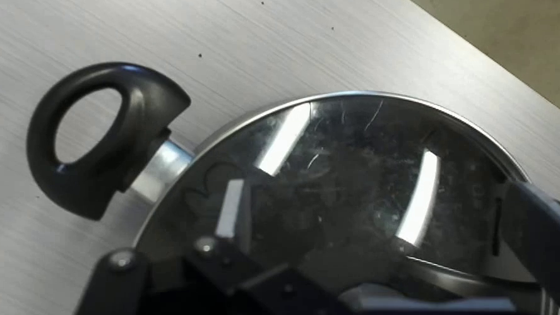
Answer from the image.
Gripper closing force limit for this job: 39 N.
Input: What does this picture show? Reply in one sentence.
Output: A close view of a round pot or pan with a shiny rim and a black loop-shaped handle on a brushed metal surface, with dark gripper parts at the bottom edge.
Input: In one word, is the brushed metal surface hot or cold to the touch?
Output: Unknown
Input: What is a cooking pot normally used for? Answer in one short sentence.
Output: It is used for cooking food on a stove.
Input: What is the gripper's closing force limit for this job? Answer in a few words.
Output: 39 N
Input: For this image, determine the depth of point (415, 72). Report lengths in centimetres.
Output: roughly 36.1 centimetres
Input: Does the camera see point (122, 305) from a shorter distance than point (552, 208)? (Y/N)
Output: Y
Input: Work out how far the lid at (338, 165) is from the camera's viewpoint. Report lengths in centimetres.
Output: roughly 26.1 centimetres
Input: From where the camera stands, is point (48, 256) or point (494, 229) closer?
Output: point (494, 229)
